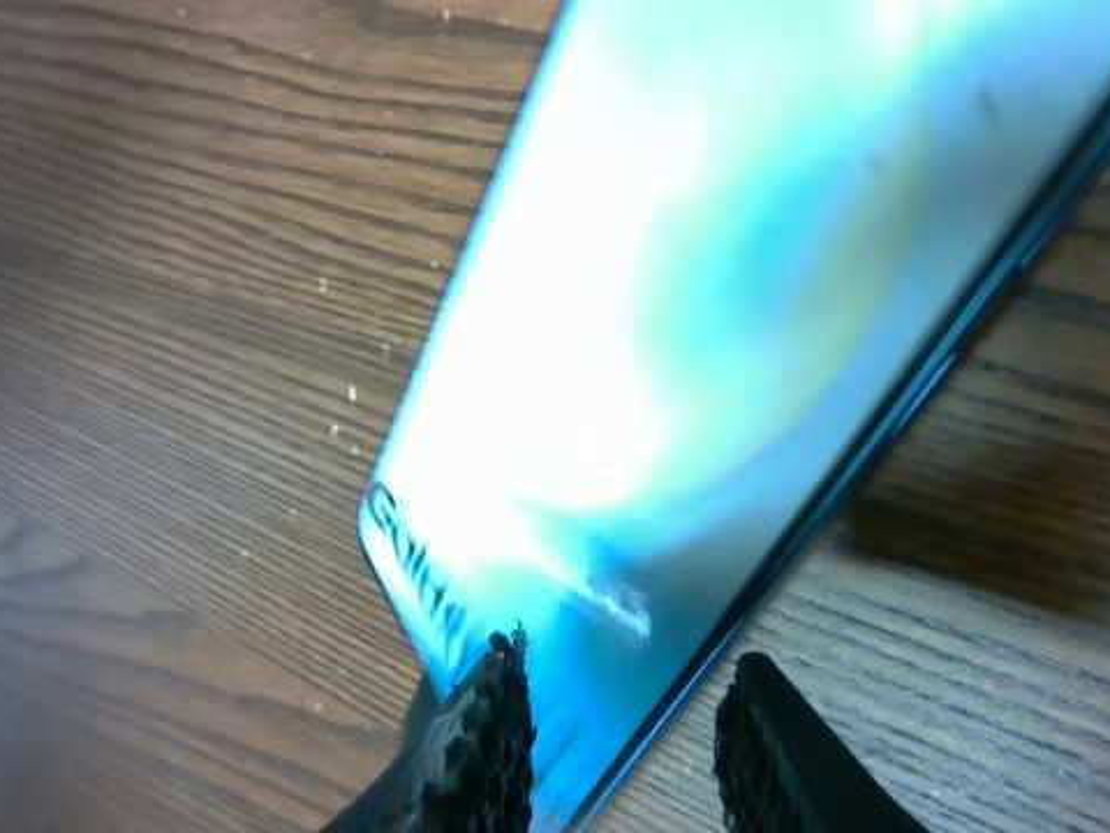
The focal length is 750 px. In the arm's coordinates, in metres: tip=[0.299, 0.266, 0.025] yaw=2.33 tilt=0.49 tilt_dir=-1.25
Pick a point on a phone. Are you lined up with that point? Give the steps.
Phone: pixel (798, 170)
Going straight down, the gripper lands at: (714, 605)
Gap right in the image ≈ 0.011 m
Gap up in the image ≈ 0.064 m
Image right, in the arm's axes = (cos(yaw), sin(yaw)) = (cos(2.33), sin(2.33)) = (-0.688, 0.725)
Image up, in the arm's axes = (-sin(yaw), cos(yaw)) = (-0.725, -0.688)
Move = gap right × image right + gap up × image up = 0.011 × (-0.688, 0.725) + 0.064 × (-0.725, -0.688) = (-0.054, -0.036) m
Goal = tip + move = (0.299, 0.266) + (-0.054, -0.036) = (0.245, 0.230) m
Distance to move = √((-0.054)² + (-0.036)²) = 0.065 m
Lined up (within 0.02 m)? 0.065 ≥ 0.02, so no
